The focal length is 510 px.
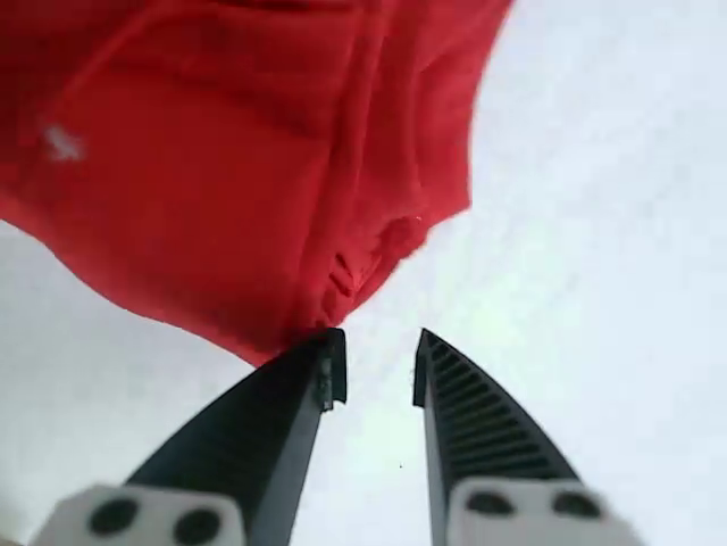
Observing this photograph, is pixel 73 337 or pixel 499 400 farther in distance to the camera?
pixel 73 337

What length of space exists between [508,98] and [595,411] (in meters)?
0.108

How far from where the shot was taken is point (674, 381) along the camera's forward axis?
16.9cm

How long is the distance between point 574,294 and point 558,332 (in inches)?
0.53

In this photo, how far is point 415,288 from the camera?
0.496ft

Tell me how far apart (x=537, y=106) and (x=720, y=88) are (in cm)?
4.8

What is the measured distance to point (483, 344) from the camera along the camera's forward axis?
0.160 meters

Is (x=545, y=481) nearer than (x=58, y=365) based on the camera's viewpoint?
Yes

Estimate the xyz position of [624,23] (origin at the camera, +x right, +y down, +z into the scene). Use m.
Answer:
(0.065, -0.059, 0.126)

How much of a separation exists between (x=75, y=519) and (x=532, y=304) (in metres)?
0.127

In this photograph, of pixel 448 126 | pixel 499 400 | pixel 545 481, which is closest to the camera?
pixel 545 481

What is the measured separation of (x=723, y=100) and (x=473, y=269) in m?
0.078

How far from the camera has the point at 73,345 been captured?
15.3cm

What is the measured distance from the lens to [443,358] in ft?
0.402

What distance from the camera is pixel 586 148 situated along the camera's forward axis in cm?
13.8

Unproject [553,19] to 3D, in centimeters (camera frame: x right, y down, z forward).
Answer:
(4.7, -5.9, 12.5)

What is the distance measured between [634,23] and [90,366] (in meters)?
0.175

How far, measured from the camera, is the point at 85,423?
0.164 metres

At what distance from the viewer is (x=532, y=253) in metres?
0.149

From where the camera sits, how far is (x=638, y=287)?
0.509 ft

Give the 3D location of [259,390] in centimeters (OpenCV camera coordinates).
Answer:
(-2.0, 2.6, 10.8)

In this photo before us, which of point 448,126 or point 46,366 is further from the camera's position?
point 46,366

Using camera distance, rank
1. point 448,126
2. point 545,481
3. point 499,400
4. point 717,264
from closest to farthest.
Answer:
point 545,481, point 499,400, point 448,126, point 717,264
